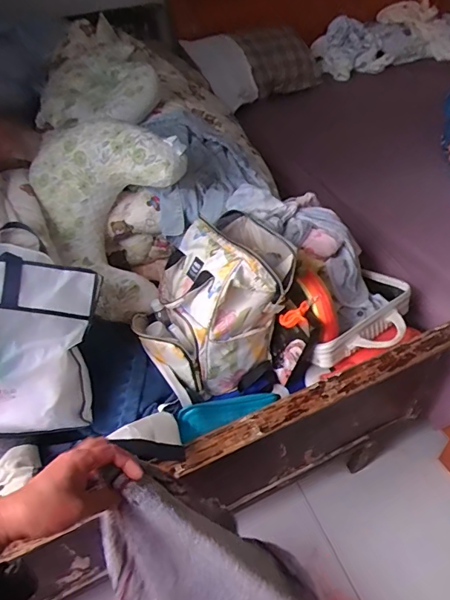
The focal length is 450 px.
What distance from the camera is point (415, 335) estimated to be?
104.9 centimetres

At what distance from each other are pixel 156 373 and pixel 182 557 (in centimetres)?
56.5

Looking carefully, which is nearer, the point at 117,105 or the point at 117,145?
the point at 117,145

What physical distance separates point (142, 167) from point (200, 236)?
223mm

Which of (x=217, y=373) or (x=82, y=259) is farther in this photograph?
(x=82, y=259)

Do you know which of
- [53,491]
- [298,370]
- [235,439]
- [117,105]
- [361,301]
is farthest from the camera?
[117,105]

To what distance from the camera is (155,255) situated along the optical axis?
1331 mm

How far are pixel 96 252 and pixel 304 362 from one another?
0.601 metres

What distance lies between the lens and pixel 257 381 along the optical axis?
1.048 m

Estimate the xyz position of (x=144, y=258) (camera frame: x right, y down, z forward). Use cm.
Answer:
(-23.6, -12.1, 132.9)

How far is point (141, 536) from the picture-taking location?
1.587 ft

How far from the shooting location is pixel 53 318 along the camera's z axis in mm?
869

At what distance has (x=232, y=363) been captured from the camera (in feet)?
3.367

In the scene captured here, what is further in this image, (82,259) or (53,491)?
(82,259)

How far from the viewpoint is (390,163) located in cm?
163.0

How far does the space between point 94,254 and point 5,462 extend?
552 millimetres

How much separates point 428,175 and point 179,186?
2.987 feet

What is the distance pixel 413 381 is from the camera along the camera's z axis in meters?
1.124

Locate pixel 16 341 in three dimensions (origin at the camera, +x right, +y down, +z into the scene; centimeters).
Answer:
(-38.1, 7.7, 83.1)

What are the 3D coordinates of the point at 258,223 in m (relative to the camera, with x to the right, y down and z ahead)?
(0.081, -0.183, 1.093)

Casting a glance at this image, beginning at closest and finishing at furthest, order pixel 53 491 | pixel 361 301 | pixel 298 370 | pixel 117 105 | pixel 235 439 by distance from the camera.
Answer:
pixel 53 491, pixel 235 439, pixel 298 370, pixel 361 301, pixel 117 105

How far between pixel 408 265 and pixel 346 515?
79.2 cm

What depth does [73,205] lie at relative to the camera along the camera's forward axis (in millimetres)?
1172
